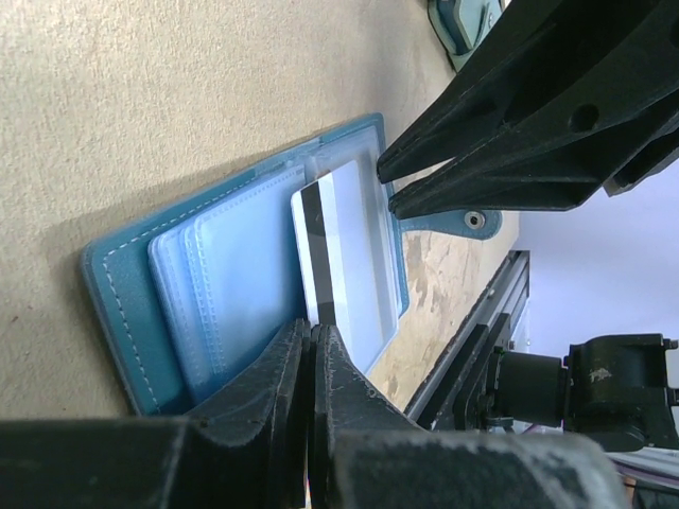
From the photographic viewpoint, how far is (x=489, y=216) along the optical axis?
0.680 feet

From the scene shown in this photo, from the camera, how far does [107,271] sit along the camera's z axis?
0.294 feet

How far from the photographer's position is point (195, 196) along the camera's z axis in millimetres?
112

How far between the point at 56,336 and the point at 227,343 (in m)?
0.04

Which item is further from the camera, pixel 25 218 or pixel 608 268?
pixel 608 268

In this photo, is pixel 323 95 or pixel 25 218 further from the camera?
pixel 323 95

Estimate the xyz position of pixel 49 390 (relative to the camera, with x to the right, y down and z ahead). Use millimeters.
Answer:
(-58, 27, 90)

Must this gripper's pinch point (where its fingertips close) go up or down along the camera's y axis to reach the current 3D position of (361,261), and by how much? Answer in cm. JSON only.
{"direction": "up", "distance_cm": 2.2}

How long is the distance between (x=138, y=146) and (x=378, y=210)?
0.12m

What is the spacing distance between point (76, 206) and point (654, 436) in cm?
41.7

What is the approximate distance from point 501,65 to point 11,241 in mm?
154

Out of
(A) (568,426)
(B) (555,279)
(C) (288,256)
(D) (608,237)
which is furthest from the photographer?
(B) (555,279)

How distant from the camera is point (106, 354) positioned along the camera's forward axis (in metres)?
0.10

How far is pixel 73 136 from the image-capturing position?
0.09 metres

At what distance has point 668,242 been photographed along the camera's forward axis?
58.8cm

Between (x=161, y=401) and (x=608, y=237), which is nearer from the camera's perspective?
(x=161, y=401)

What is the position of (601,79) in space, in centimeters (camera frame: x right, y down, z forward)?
(7.8, -5.2, 13.6)

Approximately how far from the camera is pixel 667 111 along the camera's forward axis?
0.456 feet

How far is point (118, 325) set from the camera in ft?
0.31

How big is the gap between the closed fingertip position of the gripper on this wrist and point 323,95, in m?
0.09

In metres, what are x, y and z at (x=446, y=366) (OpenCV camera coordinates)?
(0.081, 0.085, 0.346)

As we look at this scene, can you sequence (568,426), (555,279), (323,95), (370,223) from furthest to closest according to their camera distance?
(555,279), (568,426), (370,223), (323,95)

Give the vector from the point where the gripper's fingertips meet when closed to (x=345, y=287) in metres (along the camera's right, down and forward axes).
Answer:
(0.011, -0.012, 0.026)

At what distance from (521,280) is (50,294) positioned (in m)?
0.65

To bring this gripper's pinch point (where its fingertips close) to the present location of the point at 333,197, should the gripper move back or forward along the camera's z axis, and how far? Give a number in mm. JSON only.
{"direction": "forward", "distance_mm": 19}

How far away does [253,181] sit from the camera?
0.429 ft
